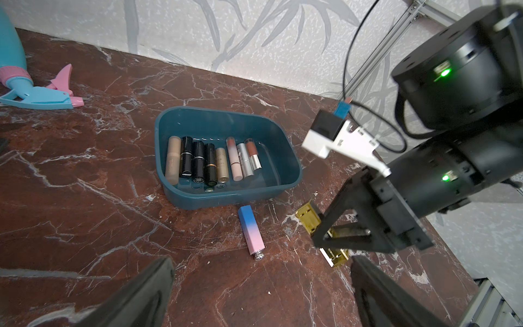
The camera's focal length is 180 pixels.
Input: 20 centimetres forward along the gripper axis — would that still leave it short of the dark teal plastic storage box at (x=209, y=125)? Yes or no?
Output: Yes.
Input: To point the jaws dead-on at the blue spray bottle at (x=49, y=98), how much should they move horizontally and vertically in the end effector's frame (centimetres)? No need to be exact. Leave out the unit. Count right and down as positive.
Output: (-32, -4)
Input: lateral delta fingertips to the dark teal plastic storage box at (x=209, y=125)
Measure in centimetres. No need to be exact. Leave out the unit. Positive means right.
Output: -10
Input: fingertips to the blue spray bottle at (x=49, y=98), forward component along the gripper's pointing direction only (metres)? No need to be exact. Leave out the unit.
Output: 0.23
